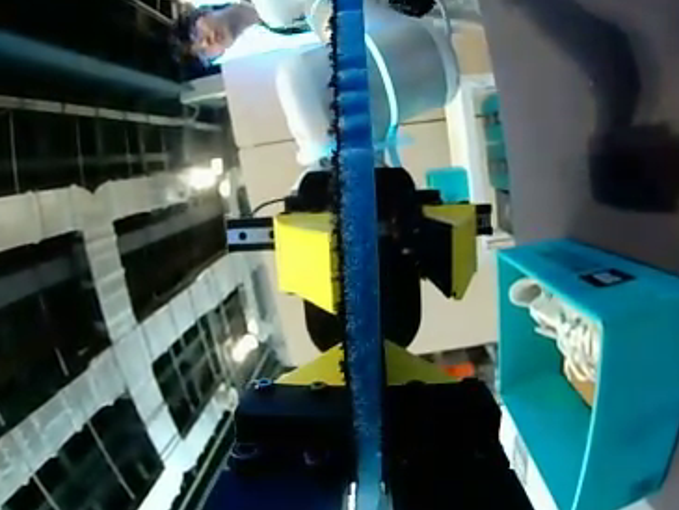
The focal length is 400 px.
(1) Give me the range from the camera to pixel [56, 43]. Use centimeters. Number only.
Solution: 331
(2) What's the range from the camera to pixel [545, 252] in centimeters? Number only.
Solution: 56
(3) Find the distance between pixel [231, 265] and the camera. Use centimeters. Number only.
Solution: 739
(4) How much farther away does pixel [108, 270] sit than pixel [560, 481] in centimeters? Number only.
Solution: 419
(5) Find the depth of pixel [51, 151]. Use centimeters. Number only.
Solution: 364
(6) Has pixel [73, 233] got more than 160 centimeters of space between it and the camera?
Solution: yes
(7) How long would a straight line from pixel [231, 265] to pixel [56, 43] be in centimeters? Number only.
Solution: 502
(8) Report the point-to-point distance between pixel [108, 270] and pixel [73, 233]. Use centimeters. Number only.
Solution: 75
